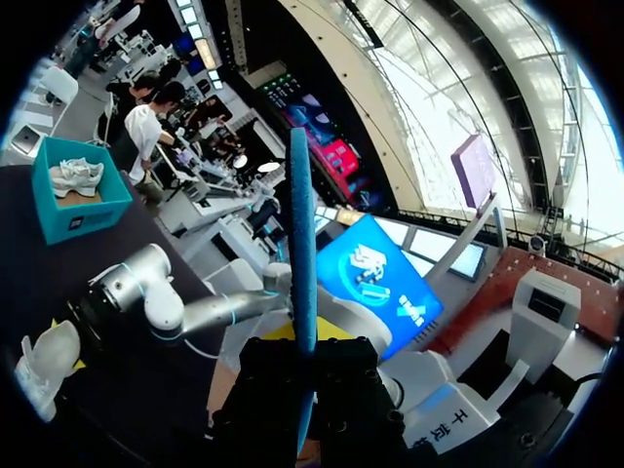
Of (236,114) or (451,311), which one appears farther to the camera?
(236,114)

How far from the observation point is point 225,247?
332.4 centimetres

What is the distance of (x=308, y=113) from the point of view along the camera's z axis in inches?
215.74

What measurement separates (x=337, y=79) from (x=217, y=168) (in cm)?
403.1

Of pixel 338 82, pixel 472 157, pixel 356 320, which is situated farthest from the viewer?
pixel 338 82

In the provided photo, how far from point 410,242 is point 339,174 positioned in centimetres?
323.0

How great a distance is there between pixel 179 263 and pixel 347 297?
3.870 ft

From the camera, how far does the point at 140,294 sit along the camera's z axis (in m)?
0.333

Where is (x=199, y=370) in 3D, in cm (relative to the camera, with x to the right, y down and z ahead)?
(-36.4, 43.4, 50.3)

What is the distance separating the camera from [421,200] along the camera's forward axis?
5.365 meters

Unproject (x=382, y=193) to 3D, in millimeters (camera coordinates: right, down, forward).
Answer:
(2249, -1406, 6032)

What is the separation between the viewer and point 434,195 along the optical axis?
4.780 metres

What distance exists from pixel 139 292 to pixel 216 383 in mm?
1497

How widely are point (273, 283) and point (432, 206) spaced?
5.810 metres

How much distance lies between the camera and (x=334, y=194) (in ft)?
20.598

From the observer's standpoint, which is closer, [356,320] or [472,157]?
[356,320]

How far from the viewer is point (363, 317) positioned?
30.2cm

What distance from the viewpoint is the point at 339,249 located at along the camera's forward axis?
5.306 feet

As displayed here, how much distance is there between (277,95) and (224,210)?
4524 millimetres

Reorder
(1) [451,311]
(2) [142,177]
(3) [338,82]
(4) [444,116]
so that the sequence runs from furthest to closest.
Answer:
(3) [338,82], (4) [444,116], (1) [451,311], (2) [142,177]

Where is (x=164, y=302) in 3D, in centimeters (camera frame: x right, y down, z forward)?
(-32.1, 14.1, 35.5)

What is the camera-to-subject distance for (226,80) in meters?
5.239

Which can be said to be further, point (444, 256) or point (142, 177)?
point (444, 256)
